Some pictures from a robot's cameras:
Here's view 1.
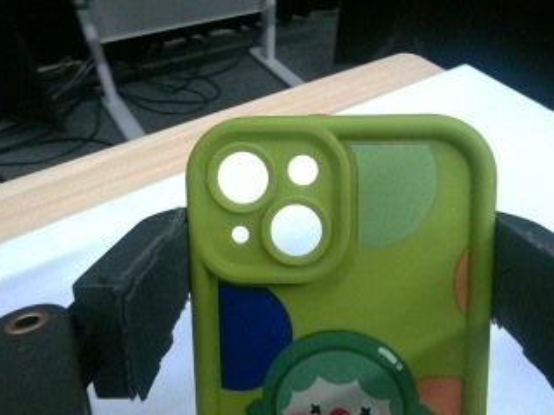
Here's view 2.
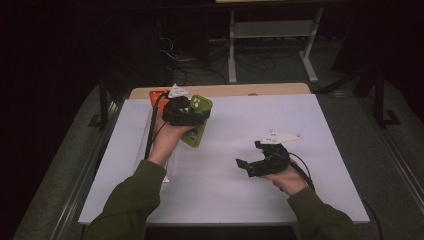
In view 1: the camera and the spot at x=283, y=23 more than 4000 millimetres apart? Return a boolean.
false

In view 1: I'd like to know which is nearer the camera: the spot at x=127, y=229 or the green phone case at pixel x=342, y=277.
The green phone case at pixel x=342, y=277 is closest.

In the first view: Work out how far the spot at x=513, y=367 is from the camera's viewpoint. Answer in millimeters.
235 millimetres.

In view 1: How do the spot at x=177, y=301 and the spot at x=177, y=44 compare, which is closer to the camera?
The spot at x=177, y=301 is the nearer one.

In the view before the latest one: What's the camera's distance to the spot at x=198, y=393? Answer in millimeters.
That's 88 millimetres.

